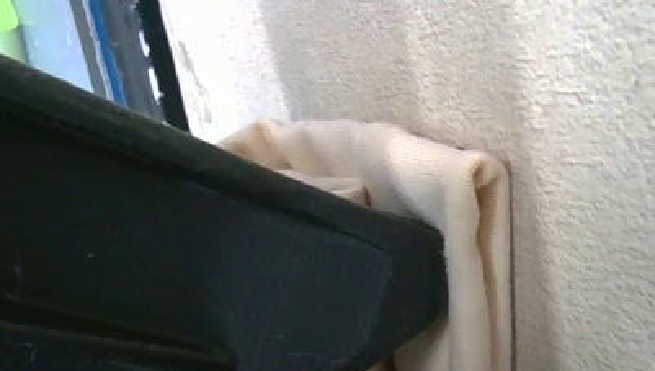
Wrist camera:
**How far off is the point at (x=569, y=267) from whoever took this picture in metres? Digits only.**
0.084

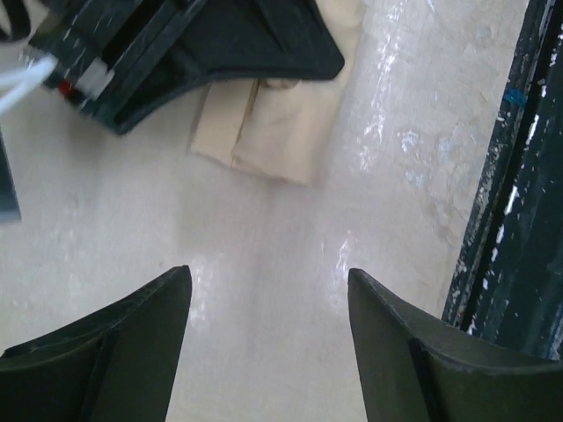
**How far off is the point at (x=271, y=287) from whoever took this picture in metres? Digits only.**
0.236

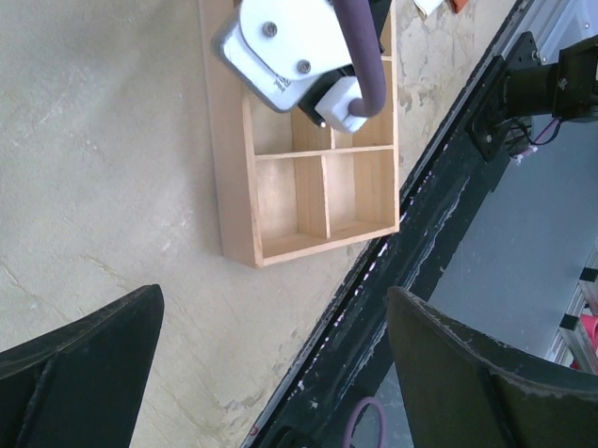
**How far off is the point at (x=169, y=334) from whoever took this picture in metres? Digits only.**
0.317

